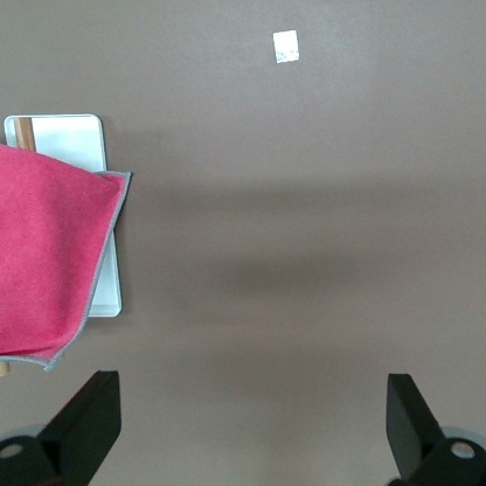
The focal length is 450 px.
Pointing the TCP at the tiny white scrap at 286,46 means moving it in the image up.
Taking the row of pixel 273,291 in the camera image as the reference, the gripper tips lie below it.
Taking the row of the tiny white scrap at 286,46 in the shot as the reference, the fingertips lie below it.
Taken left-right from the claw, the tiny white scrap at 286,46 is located 0.013 m right.
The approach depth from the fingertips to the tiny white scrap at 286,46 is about 0.338 m.
